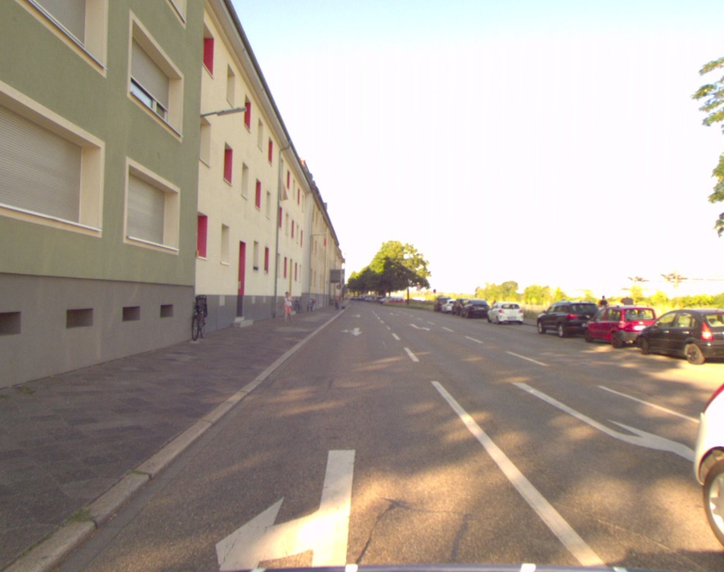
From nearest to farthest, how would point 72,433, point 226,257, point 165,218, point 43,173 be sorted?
point 72,433
point 43,173
point 165,218
point 226,257

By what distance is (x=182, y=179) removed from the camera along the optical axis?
44.6 feet

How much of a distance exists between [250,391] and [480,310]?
116 ft

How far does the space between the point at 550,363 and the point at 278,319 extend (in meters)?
18.2

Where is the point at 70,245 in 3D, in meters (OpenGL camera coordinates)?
(-4.77, 0.65, -8.44)

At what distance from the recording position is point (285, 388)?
9.42m

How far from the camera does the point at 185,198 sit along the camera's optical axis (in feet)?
45.4

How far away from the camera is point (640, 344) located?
56.7 feet

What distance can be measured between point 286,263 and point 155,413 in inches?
1121

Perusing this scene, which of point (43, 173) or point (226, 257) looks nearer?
point (43, 173)

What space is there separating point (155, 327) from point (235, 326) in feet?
28.7

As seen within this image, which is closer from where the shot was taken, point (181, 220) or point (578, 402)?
point (578, 402)

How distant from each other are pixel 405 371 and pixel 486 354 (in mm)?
4728

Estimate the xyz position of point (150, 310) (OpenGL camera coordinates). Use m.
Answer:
(-4.87, -0.57, -11.83)

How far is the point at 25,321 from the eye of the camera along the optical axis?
7.36 meters

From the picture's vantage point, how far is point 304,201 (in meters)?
44.1

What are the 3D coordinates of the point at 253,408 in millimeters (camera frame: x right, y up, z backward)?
(-1673, -1856, -7825)

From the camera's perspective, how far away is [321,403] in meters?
7.99

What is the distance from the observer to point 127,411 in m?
7.05

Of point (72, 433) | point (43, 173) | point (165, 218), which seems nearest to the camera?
point (72, 433)

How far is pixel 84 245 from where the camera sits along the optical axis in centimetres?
882

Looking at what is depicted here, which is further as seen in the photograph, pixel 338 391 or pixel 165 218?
pixel 165 218

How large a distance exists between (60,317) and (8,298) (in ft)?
3.94
